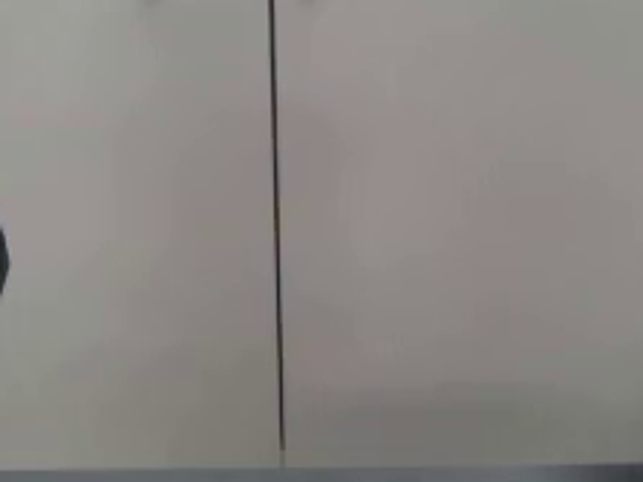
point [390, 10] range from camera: 0.491 meters.
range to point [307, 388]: 0.680 meters.
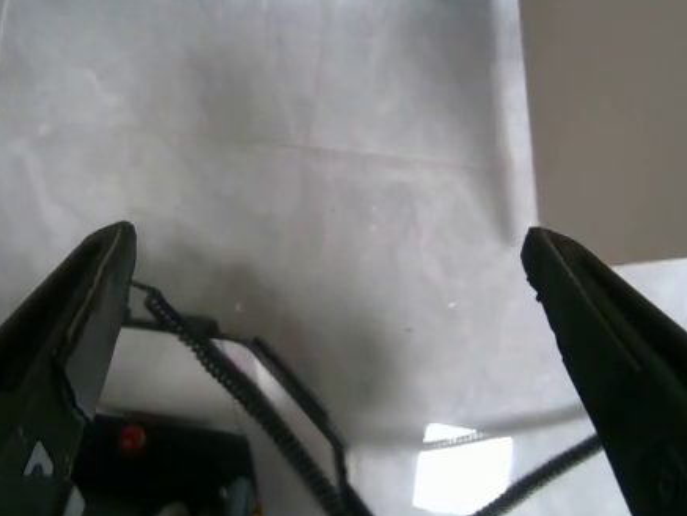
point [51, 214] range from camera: 0.797 meters.
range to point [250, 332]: 0.764 meters.
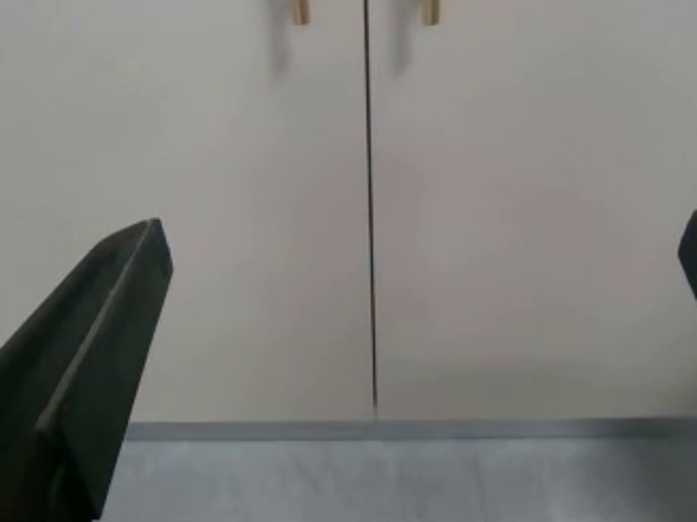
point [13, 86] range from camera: 0.494 meters.
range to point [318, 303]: 0.630 meters.
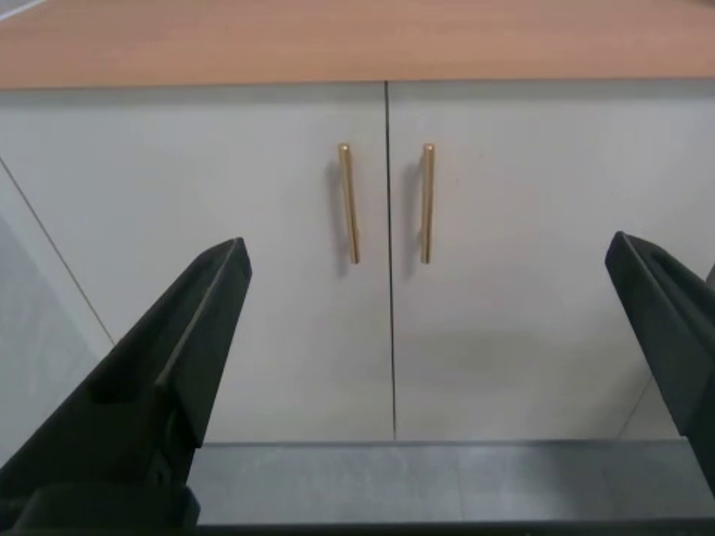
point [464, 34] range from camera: 0.476 meters.
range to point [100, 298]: 0.649 meters.
